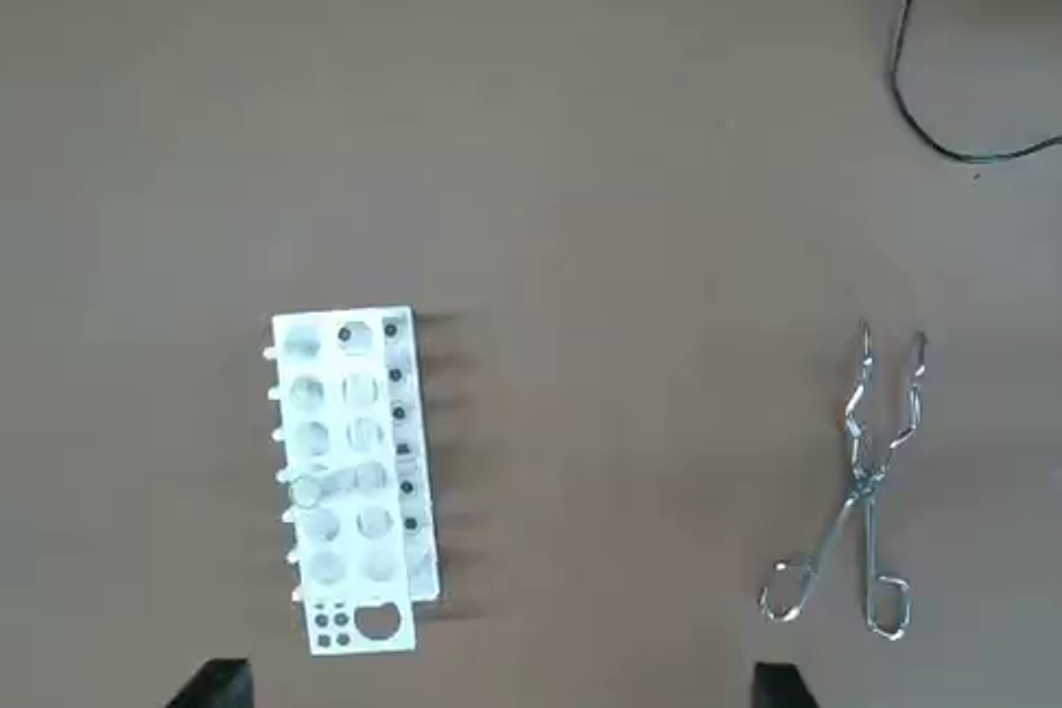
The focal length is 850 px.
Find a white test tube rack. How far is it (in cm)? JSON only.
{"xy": [357, 481], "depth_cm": 53.8}
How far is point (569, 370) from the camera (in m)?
0.62
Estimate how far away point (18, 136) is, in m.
0.61
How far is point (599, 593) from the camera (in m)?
0.64
